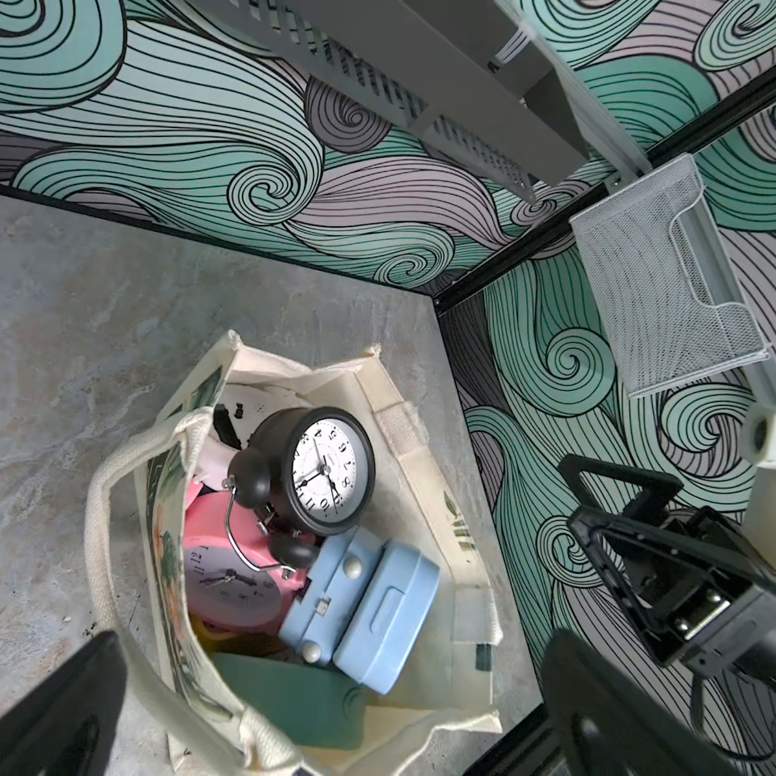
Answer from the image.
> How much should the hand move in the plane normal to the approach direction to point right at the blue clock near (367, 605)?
Right: 0.9 inches, then down: 6.2 inches
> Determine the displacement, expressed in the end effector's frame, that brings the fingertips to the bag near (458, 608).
Right: 3.9 inches, then down: 8.4 inches, then forward: 7.0 inches
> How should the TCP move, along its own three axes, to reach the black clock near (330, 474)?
Left: 0.1 inches, then down: 3.7 inches, then forward: 7.2 inches
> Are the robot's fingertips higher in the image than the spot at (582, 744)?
Yes
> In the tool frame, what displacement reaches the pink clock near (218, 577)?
Left: 3.4 inches, then down: 6.6 inches, then forward: 6.6 inches
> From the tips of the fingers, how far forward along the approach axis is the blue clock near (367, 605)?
Around 5.3 inches
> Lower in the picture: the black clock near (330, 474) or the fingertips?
The fingertips
